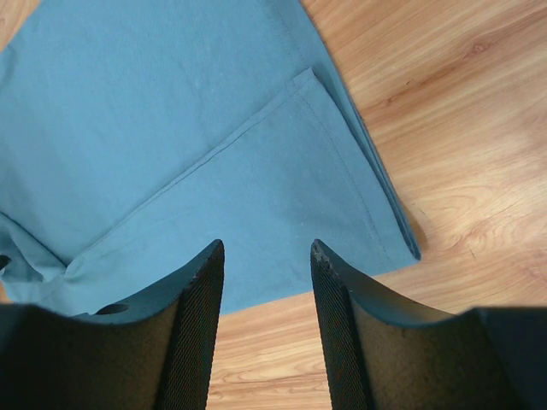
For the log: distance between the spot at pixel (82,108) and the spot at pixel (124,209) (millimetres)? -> 117 millimetres
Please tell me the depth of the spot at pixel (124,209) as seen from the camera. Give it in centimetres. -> 36.3 centimetres
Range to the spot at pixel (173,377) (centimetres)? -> 7.2 centimetres
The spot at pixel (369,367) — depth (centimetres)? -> 6.5 centimetres
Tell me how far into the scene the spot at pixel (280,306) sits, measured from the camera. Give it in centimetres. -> 30.0 centimetres
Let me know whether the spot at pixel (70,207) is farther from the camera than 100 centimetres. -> No
